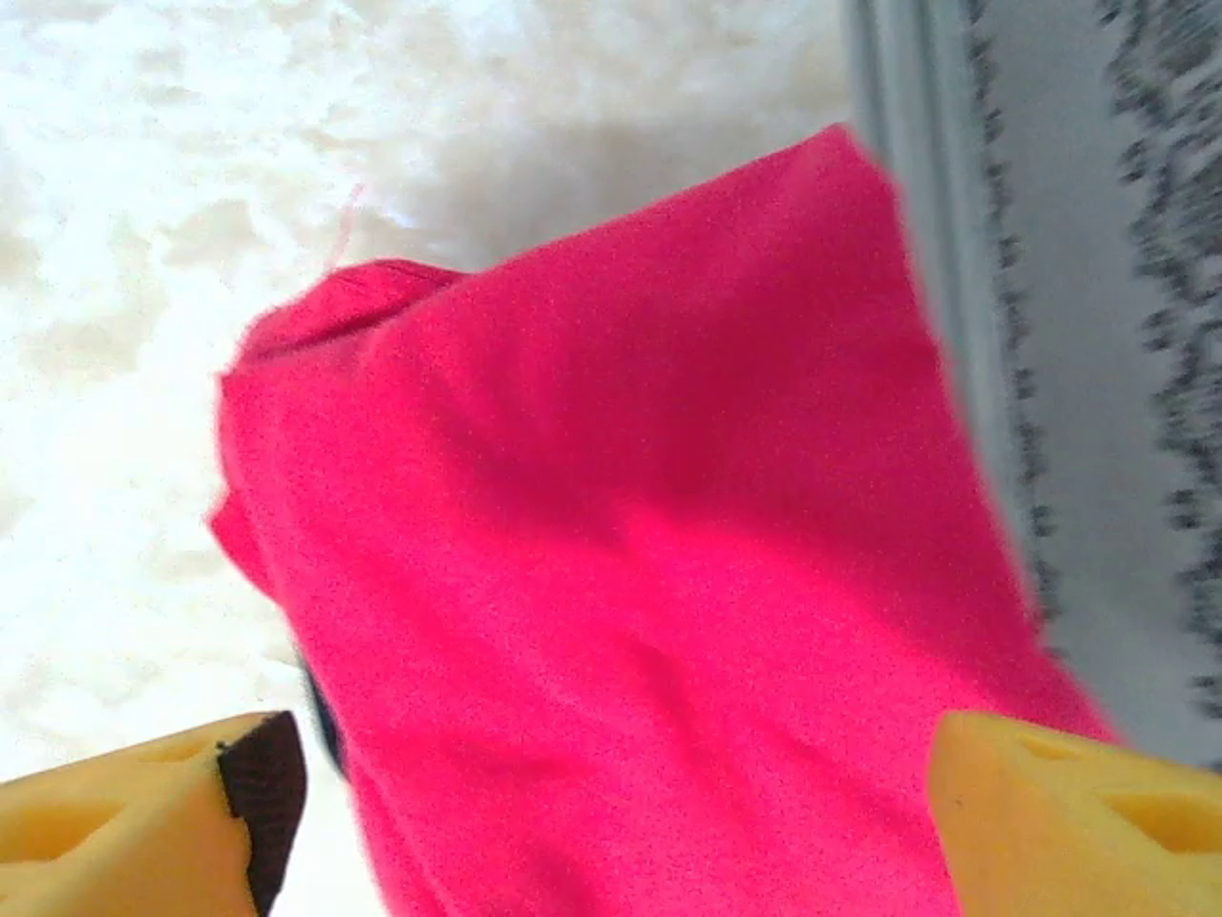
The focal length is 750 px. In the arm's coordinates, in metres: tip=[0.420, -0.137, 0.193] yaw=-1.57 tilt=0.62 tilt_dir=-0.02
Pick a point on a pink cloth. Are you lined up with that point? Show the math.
Pink cloth: at (537, 621)
Where the gripper would land if lowered straight down: (608, 689)
Gap right in the picture ≈ -0.015 m
Gap up in the picture ≈ 0.014 m
Picture right, in the arm's axes = (cos(yaw), sin(yaw)) = (cos(-1.57), sin(-1.57)) = (0.001, -1.000)
Picture up, in the arm's axes = (-sin(yaw), cos(yaw)) = (1.000, 0.001)
Move = gap right × picture right + gap up × picture up = -0.015 × (0.001, -1.000) + 0.014 × (1.000, 0.001) = (0.014, 0.015) m
New position = tip + move = (0.420, -0.137) + (0.014, 0.015) = (0.434, -0.122) m
Length of the move = √(0.014² + 0.015²) = 0.021 m
Lined up (within 0.02 m)? 0.021 ≥ 0.02, so no
